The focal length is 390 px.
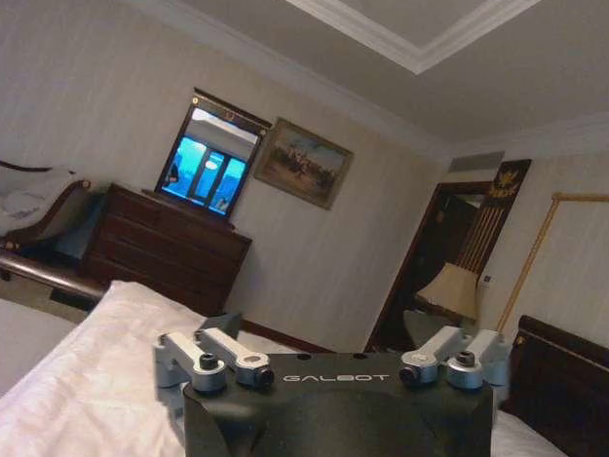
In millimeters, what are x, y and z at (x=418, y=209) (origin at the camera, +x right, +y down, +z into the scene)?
(1175, -191, 3971)

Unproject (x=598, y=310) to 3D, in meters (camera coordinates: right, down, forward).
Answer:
(1.483, 0.413, 1.921)

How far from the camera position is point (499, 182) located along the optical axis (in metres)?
3.007

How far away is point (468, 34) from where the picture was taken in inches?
87.51

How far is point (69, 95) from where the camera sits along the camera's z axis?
3215 millimetres

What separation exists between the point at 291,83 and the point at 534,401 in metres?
3.059

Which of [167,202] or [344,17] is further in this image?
[167,202]

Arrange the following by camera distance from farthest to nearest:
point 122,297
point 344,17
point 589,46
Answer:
point 344,17, point 589,46, point 122,297

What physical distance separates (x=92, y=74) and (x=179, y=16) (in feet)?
2.958

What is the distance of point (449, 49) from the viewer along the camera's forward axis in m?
2.410

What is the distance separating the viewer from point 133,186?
3383 millimetres

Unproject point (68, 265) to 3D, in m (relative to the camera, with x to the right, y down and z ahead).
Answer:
(-1.963, 0.308, 3.168)

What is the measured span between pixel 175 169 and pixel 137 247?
0.824 metres

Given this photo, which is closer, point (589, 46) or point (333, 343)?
point (589, 46)

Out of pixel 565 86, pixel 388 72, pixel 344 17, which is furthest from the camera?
pixel 388 72

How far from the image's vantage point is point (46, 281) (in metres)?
1.511

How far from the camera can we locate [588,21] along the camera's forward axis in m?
1.755

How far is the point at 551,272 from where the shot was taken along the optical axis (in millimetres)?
2261

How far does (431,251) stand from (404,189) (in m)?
0.684

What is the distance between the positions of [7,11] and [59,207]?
5.893 feet

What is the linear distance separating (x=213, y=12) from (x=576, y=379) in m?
3.518

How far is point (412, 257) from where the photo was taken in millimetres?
3845

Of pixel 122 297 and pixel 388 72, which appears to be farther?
pixel 388 72
